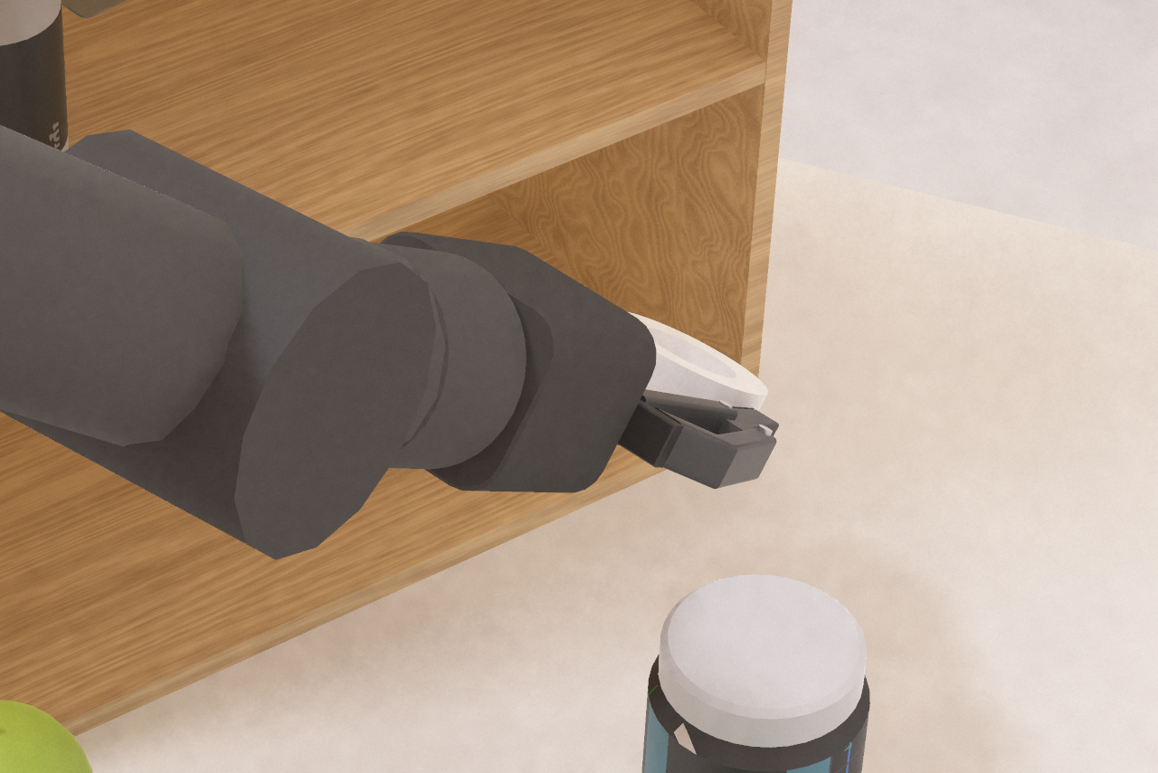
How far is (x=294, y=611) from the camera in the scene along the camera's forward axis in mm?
1322

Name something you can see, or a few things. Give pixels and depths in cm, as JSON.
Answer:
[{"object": "jar", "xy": [757, 682], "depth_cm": 112.0}]

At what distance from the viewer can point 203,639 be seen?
1310mm

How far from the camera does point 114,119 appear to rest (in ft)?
4.156

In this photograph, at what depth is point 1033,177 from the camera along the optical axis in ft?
9.668

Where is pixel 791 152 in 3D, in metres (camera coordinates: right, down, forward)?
(0.155, -0.170, 2.958)

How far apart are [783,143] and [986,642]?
1.651 metres

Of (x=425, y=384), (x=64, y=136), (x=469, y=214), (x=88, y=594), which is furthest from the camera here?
(x=469, y=214)

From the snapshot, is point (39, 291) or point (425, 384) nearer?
point (39, 291)

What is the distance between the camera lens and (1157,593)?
4.454ft

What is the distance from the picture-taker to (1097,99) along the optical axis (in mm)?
3024

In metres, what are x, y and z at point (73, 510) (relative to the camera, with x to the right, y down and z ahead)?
(-0.169, 0.041, 1.355)

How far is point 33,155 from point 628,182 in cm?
53.8

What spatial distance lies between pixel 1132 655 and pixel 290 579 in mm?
277

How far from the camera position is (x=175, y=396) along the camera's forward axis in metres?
0.945

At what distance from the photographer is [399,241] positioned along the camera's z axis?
111.4 centimetres

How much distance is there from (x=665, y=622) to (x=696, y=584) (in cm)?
21.3

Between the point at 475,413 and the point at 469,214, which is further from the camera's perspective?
the point at 469,214
